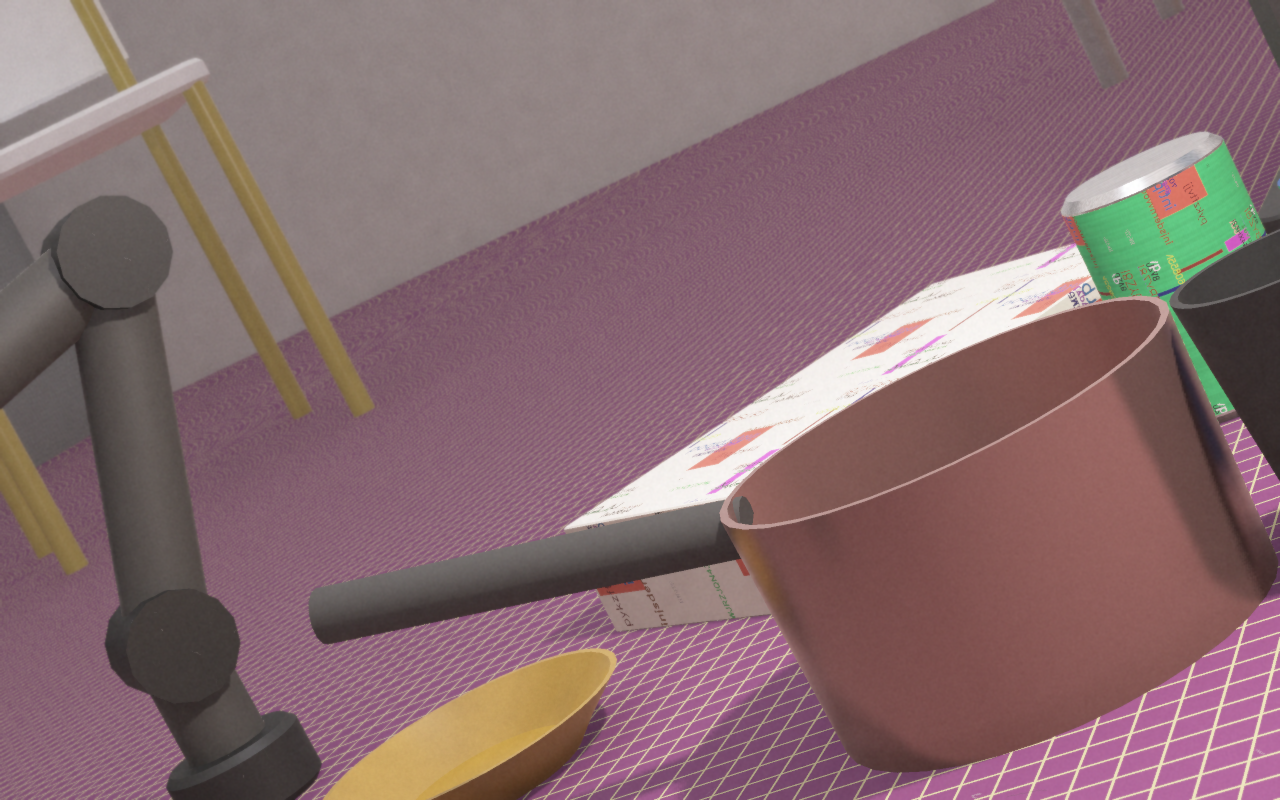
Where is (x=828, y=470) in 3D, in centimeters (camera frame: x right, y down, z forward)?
(7.1, 2.7, 86.8)

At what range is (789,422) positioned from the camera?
1100mm

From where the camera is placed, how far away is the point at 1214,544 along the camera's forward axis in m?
0.74

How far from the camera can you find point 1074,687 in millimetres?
726

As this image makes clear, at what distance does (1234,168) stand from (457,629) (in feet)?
1.81

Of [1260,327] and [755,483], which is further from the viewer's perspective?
[755,483]

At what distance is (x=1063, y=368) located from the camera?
857 mm

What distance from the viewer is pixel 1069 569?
0.72 metres

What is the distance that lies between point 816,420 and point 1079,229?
166mm

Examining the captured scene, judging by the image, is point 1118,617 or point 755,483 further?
point 755,483

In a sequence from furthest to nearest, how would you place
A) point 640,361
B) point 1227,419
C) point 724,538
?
point 640,361
point 1227,419
point 724,538

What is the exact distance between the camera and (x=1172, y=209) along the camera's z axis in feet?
3.11

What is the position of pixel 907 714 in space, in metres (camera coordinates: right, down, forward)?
(0.087, 0.103, 0.749)

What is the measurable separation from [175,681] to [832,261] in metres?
1.02

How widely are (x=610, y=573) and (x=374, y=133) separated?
4116 millimetres

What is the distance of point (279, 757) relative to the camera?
1123mm

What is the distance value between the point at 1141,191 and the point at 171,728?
53.7 centimetres

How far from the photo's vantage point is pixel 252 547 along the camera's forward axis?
208.2cm

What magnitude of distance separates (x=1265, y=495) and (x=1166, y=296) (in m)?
0.13

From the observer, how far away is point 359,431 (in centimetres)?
256.9

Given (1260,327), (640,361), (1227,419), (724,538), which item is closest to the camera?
(1260,327)

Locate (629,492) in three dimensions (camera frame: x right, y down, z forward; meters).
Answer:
(-0.005, 0.045, 1.128)
